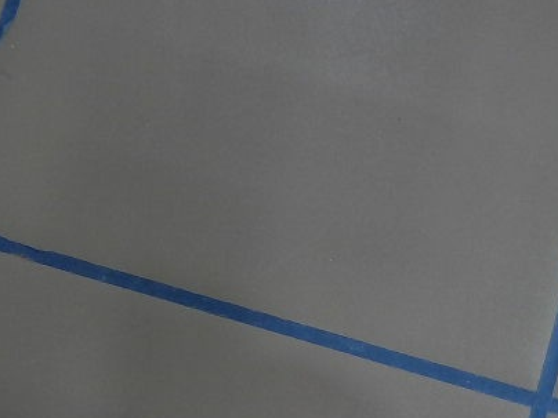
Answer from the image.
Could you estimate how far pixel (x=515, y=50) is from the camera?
~16.6in
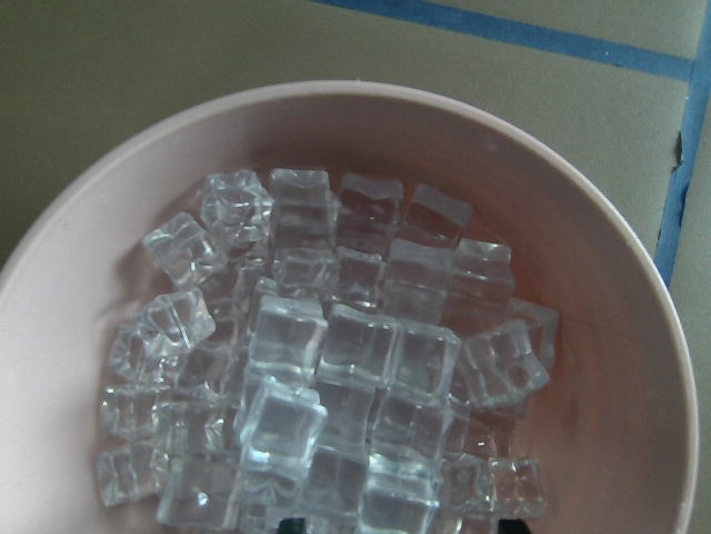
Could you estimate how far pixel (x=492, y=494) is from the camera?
~7.5in
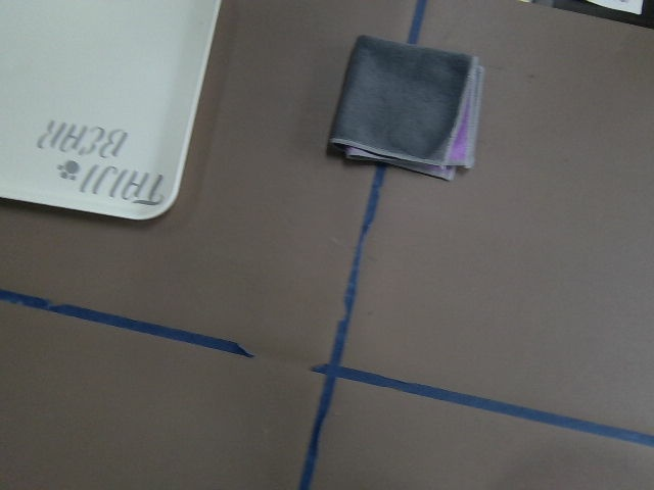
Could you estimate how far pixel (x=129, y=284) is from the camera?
~17.2in
